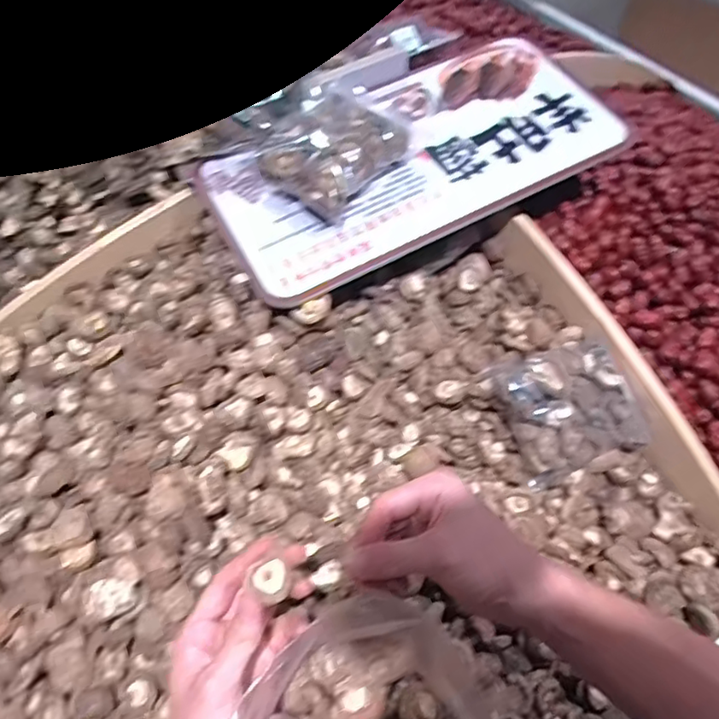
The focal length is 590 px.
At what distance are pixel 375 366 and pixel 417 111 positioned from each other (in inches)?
12.93

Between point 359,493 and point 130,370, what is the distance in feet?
0.903

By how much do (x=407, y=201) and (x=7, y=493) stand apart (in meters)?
0.522

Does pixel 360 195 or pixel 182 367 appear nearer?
pixel 182 367

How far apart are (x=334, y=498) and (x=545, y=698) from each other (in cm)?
26.7

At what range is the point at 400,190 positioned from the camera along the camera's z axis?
67.3cm

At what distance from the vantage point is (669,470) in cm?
67.8

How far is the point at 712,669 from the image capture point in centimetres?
33.7

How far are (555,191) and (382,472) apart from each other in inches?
17.84

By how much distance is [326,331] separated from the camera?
65.2 centimetres

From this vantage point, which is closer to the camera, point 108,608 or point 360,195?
point 108,608

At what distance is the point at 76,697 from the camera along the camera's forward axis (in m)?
0.530

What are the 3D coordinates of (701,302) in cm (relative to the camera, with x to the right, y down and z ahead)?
(43.5, -7.2, 75.5)

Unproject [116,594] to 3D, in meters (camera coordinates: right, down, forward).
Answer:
(-0.214, 0.207, 0.523)

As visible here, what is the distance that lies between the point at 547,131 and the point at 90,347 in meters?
0.597

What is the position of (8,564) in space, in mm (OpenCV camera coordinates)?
(-344, 201, 582)

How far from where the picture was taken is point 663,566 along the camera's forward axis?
0.627 m

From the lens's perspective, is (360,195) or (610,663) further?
(360,195)

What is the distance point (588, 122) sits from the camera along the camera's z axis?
0.720 metres

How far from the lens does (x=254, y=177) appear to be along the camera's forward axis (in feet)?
2.281

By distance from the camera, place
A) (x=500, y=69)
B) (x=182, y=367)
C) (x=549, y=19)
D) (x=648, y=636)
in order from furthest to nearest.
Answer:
(x=549, y=19) > (x=500, y=69) > (x=182, y=367) > (x=648, y=636)

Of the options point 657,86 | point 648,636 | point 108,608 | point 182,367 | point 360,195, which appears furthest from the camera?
point 657,86

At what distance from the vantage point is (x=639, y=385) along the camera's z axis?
0.663m
